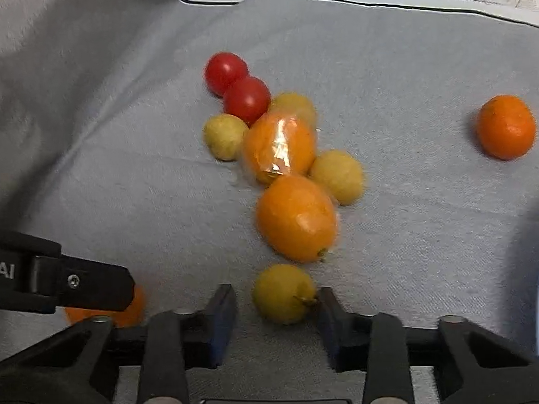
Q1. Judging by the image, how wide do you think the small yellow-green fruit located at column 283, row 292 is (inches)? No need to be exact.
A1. 1

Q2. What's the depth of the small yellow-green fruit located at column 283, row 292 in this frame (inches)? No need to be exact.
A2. 6

